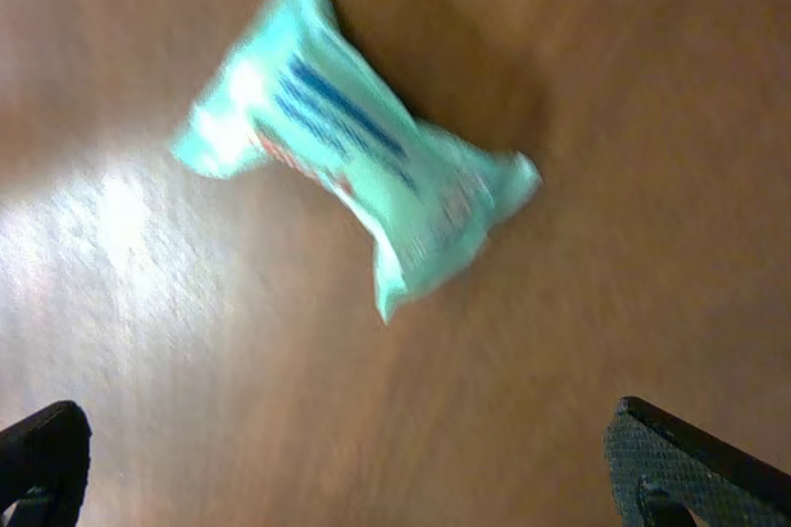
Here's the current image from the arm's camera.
**Question:** fingertips to the small teal packet at (298,107), full move in tool frame pls
Measure in cm. Use a full sentence.
**Answer:** Relative to the jaws and in their own frame, the small teal packet at (298,107) is 2.1 cm to the left, 4.3 cm up and 9.7 cm forward.

